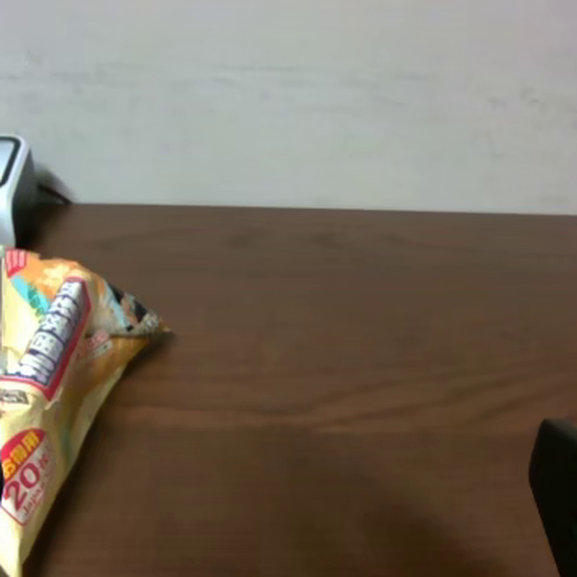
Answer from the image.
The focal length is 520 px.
Moving straight along its axis, the tool tip reaches the level of the packet at 77,326 after 17.5 cm.
To be in line with the packet at 77,326, the fingertips should slide 9.8 cm left.
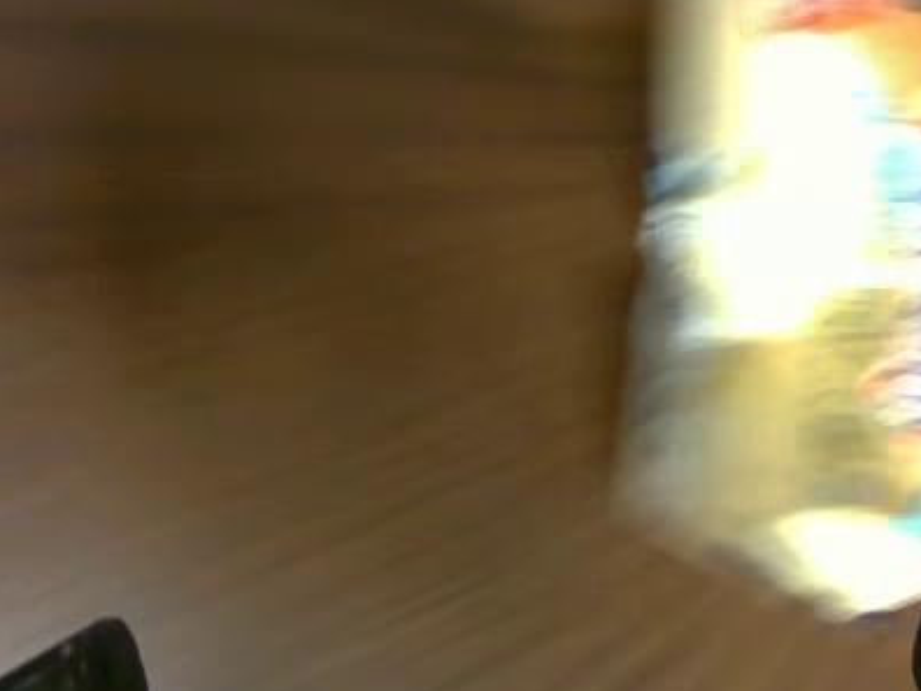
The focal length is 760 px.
Moving straight along its axis, the tool tip reaches the level of the packet after 10.7 cm.
To be in line with the packet, the fingertips should slide 8.0 cm right.
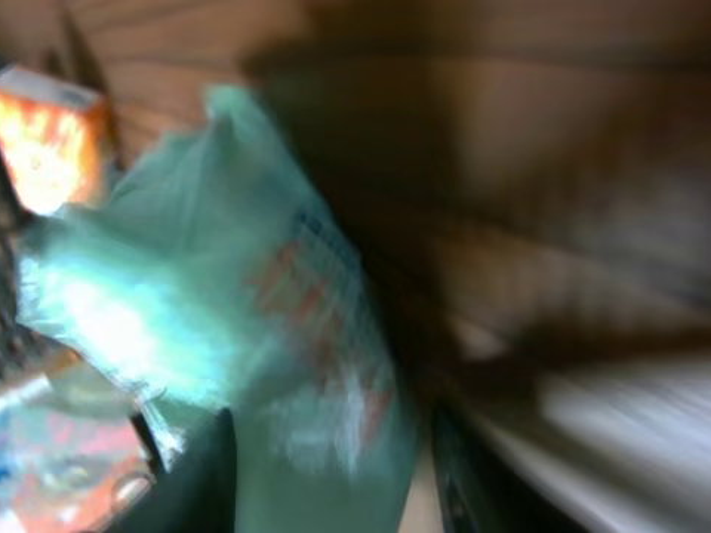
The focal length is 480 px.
Moving straight along its axis, the tool tip reaches the level of the bag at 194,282 after 0.9 cm.
To be in line with the bag, the fingertips should slide 2.3 cm left.
